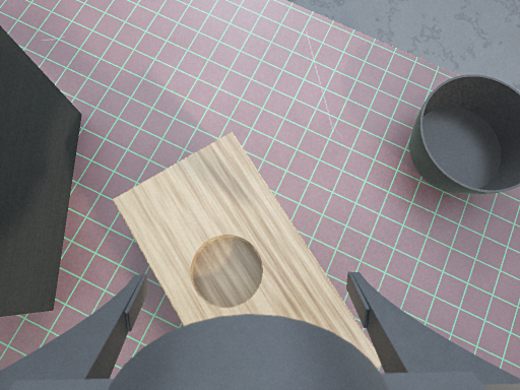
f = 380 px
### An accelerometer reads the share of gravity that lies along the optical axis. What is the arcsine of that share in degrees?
76

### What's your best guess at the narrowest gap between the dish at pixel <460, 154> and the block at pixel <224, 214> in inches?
3

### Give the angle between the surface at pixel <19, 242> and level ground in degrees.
90

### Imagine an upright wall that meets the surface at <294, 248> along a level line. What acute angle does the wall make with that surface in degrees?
90

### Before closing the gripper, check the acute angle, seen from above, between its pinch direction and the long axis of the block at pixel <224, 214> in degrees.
58

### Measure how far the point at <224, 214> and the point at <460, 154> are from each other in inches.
6

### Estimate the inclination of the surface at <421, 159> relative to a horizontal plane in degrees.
77

